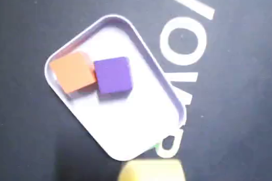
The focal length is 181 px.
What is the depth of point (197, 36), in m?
0.162
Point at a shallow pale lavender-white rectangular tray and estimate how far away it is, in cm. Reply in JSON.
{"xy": [148, 88], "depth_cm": 16.9}
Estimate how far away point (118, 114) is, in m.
0.173
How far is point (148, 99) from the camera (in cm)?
17.2
